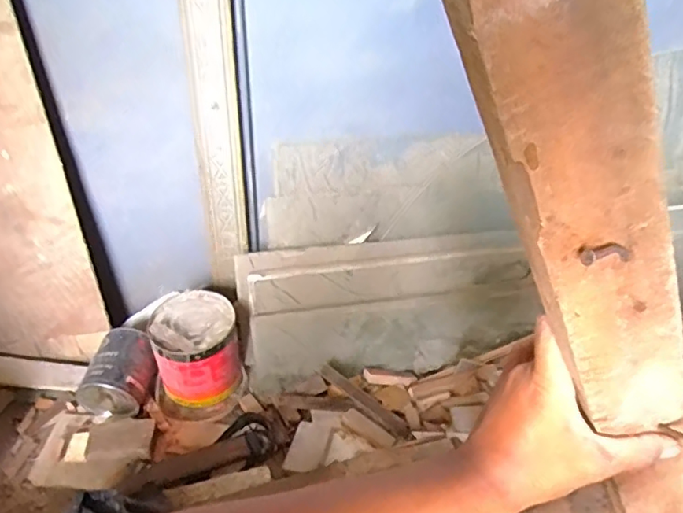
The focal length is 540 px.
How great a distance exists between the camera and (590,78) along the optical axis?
0.20m

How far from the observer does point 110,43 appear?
0.89 metres

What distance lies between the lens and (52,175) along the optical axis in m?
0.88

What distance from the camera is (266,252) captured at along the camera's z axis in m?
1.03

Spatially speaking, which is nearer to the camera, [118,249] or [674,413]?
[674,413]

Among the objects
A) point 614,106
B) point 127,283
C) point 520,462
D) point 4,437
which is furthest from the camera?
point 127,283

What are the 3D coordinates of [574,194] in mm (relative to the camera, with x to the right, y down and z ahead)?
(101, -27, 235)

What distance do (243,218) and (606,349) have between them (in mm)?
828

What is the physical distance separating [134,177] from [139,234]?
0.12 m

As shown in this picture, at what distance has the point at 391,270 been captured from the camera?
1.08 metres

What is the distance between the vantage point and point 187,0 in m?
0.80

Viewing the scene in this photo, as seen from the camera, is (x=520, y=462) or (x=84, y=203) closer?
(x=520, y=462)

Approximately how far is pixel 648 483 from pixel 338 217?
0.72 m

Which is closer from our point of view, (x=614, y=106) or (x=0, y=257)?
(x=614, y=106)

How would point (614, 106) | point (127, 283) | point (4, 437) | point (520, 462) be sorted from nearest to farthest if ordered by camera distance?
point (614, 106), point (520, 462), point (4, 437), point (127, 283)

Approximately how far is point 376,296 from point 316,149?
30.8cm

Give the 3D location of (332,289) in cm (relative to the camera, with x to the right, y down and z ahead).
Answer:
(-1.8, 6.4, 106.7)

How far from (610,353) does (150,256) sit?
96.0 centimetres

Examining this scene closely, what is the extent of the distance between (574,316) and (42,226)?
913mm

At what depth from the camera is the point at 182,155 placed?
1042mm

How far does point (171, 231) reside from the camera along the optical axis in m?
1.09

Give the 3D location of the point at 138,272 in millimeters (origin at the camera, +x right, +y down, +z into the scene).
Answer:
(-413, 33, 1101)

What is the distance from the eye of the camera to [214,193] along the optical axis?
3.231ft
